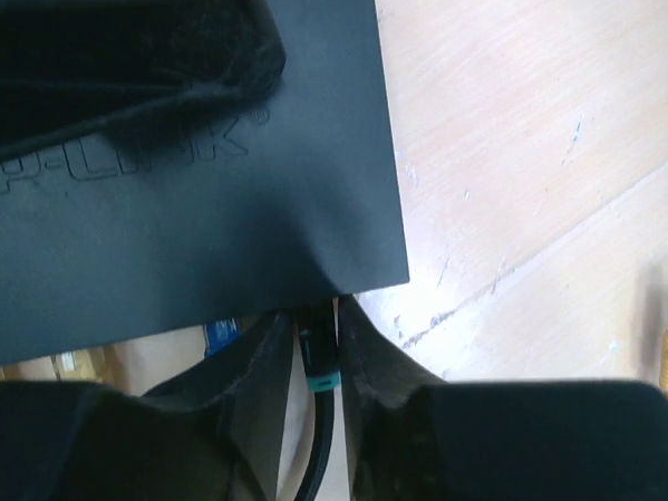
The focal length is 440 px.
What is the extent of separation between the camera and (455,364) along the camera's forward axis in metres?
0.167

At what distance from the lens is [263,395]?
0.333 feet

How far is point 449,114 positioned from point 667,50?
0.285ft

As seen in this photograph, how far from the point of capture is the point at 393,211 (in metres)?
0.125

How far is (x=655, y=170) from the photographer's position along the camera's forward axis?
168mm

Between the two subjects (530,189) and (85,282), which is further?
(530,189)

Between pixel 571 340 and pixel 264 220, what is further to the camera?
pixel 571 340

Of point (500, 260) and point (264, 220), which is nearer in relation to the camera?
point (264, 220)

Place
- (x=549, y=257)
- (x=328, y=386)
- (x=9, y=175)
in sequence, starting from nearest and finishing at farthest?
(x=9, y=175) < (x=328, y=386) < (x=549, y=257)

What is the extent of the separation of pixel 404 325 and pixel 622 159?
103 mm

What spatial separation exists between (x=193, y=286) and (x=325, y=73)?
6.8 cm

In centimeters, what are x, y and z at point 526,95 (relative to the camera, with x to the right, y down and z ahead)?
(6.8, -5.4, 15.4)

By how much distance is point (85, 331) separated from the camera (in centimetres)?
12.0

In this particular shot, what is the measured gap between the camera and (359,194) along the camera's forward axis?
124 millimetres

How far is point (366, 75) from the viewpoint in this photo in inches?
4.74

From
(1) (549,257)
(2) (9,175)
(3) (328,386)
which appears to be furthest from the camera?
(1) (549,257)

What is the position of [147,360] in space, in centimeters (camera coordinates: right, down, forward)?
(-6.3, 3.7, 14.7)

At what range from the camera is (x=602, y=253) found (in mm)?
170

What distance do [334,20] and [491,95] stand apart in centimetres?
6.5

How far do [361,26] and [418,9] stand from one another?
0.037 metres

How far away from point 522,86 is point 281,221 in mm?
99

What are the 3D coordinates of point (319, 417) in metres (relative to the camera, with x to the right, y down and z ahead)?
(-0.005, 0.057, 0.151)

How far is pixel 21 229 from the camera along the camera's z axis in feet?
0.369
